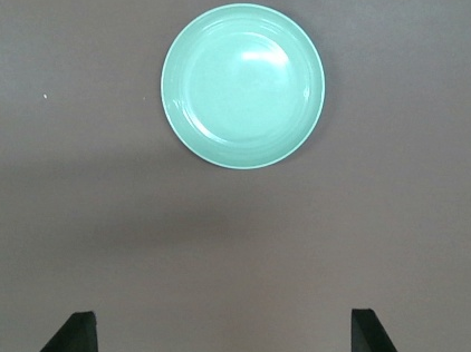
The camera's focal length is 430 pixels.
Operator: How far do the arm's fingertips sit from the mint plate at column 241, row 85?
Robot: 40.6 centimetres
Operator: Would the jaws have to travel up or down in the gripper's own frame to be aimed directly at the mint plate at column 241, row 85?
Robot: up
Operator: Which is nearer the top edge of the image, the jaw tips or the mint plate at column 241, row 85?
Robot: the mint plate at column 241, row 85
